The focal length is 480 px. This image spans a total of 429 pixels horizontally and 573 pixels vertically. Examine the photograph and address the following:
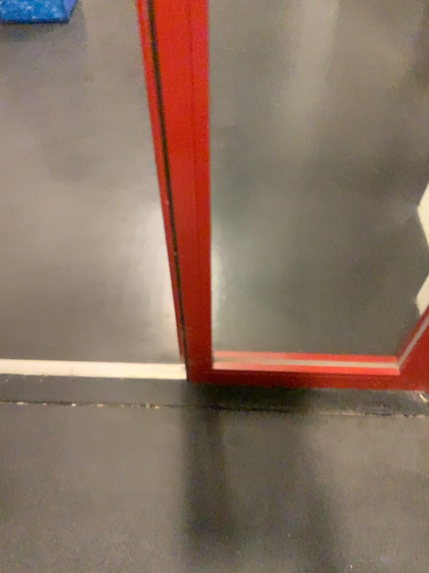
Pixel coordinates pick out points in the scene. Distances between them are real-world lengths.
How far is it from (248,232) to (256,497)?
2.83 feet

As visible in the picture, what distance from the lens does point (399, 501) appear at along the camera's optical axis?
1141 mm

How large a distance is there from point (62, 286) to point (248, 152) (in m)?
0.92

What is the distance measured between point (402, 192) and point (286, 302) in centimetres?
71

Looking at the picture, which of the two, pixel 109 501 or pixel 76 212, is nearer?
pixel 109 501

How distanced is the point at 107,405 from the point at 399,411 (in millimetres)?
779

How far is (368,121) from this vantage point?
6.85 ft

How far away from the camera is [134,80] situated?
2.25 metres

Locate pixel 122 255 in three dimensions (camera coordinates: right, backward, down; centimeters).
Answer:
(-30, -160, -8)

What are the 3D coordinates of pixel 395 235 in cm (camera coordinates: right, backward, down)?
(64, -168, -16)

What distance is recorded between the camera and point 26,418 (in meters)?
1.26

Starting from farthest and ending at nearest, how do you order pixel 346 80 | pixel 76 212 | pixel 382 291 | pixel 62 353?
1. pixel 346 80
2. pixel 76 212
3. pixel 382 291
4. pixel 62 353

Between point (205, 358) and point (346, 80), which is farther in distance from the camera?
point (346, 80)

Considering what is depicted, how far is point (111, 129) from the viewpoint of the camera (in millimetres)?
2025

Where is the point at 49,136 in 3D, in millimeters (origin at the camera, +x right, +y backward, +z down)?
(-683, -2000, -598)

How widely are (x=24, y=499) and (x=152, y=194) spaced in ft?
3.52

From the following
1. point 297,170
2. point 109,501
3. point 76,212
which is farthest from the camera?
point 297,170

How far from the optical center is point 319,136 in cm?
202

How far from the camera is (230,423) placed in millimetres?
1256

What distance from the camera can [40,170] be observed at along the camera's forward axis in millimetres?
1871

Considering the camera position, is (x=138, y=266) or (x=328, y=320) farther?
(x=138, y=266)

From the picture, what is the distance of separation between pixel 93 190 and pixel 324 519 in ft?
4.33

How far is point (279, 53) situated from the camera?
2.43 metres
